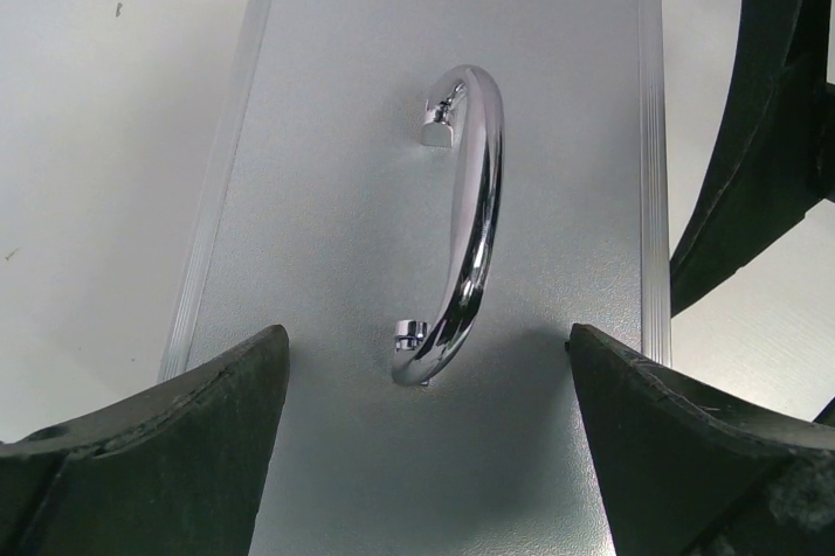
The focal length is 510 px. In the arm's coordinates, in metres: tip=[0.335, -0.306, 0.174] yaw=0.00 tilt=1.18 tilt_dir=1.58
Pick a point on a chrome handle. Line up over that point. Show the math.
Chrome handle: at (427, 346)
Spot straight below the gripper: (429, 338)
Gap right in the image ~ 0.000 m
Gap up in the image ~ -0.006 m
Image right, in the arm's axes = (cos(yaw), sin(yaw)) = (cos(0.00), sin(0.00)) = (1.000, 0.000)
Image up, in the arm's axes = (-sin(yaw), cos(yaw)) = (0.000, 1.000)
Move = gap right * image right + gap up * image up = 0.000 * (1.000, 0.000) + (-0.006) * (0.000, 1.000) = (0.000, -0.006) m
Goal = tip + move = (0.335, -0.306) + (0.000, -0.006) = (0.335, -0.312) m
Distance to move = sqrt(0.000**2 + (-0.006)**2) = 0.006 m
Already lined up (within 0.02 m)? 0.006 < 0.02, so yes
